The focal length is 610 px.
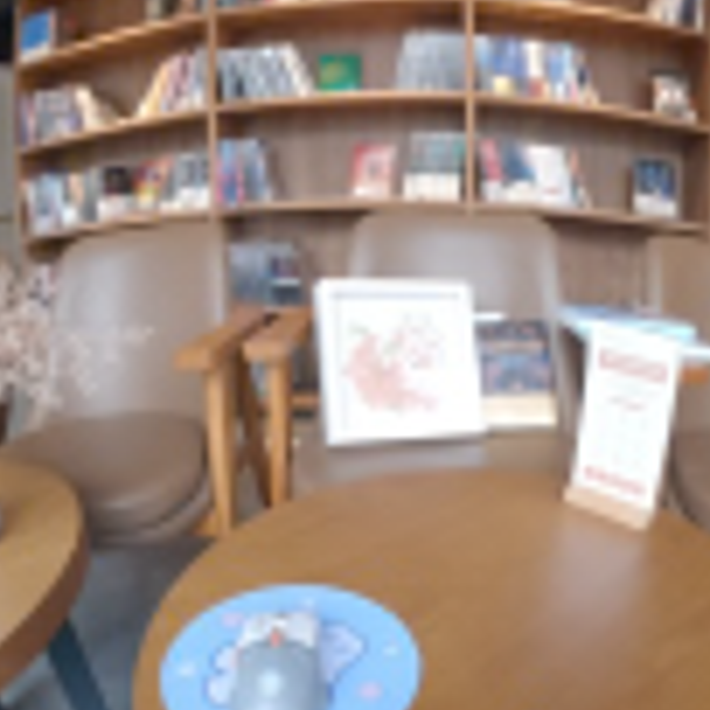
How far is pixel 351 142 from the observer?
7.428ft

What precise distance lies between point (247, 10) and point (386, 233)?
1.193 m

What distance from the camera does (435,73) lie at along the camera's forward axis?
74.70 inches

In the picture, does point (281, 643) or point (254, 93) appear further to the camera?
point (254, 93)

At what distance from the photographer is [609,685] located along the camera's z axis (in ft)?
1.269

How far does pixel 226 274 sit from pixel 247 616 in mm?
934

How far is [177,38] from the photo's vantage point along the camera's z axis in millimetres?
2010

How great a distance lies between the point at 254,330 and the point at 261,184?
113.6 centimetres

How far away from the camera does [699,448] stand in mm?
1041

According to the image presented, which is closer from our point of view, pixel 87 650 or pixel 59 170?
pixel 87 650

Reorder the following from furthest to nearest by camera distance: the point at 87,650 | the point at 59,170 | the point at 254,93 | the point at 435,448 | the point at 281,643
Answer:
1. the point at 59,170
2. the point at 254,93
3. the point at 87,650
4. the point at 435,448
5. the point at 281,643

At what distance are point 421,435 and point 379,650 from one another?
2.117 ft

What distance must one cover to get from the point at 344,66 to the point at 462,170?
24.26 inches

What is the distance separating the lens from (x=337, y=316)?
1085 mm

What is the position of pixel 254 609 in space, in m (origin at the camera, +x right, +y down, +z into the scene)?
(-0.091, 0.217, 0.494)

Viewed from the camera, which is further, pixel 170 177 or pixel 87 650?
pixel 170 177

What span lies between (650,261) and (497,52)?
1.057 metres

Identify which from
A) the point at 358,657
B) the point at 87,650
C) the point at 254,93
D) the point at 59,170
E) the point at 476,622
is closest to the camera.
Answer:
the point at 358,657

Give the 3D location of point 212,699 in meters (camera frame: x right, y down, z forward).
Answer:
(-0.110, 0.247, 0.388)

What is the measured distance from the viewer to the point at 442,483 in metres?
0.715

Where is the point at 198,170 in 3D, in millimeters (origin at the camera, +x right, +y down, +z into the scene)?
(-567, -701, 2128)

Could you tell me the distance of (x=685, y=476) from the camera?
0.935 metres

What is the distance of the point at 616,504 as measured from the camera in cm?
62.9
